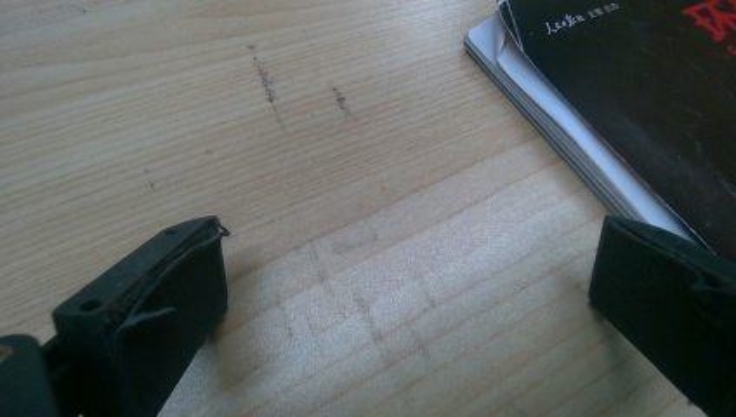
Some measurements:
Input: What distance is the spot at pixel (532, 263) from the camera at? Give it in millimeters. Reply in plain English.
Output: From the viewpoint of this photo, the spot at pixel (532, 263) is 102 mm away.
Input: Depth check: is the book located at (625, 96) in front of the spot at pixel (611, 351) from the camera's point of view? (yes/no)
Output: No
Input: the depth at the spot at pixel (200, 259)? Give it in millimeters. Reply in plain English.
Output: The z-distance from the camera to the spot at pixel (200, 259) is 75 mm.
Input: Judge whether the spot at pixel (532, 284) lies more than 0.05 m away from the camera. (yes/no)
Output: Yes
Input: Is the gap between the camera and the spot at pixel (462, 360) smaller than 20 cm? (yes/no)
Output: Yes
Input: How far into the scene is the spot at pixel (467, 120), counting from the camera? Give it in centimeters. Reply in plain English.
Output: The range from the camera to the spot at pixel (467, 120) is 12.3 cm.
